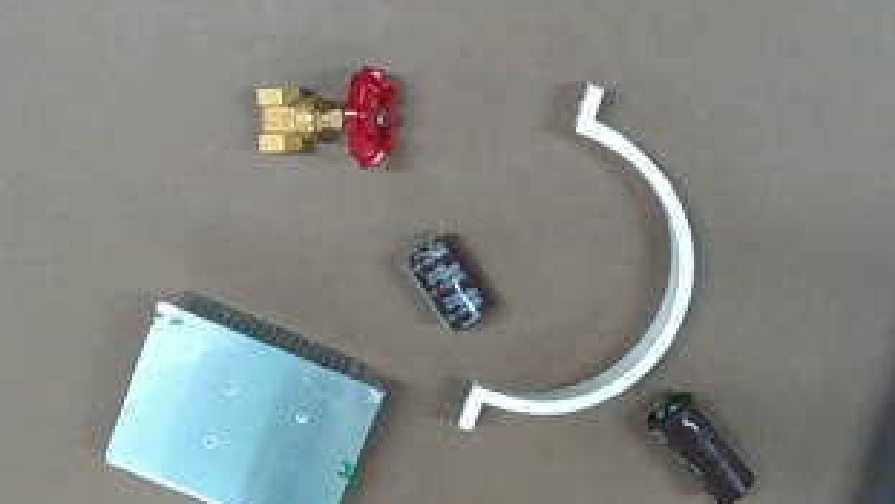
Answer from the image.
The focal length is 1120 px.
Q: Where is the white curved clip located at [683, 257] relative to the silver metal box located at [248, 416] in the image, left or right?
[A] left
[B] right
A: B
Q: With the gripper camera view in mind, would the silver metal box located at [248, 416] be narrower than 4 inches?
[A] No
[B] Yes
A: A
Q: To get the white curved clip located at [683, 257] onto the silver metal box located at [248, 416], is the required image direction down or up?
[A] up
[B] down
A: B
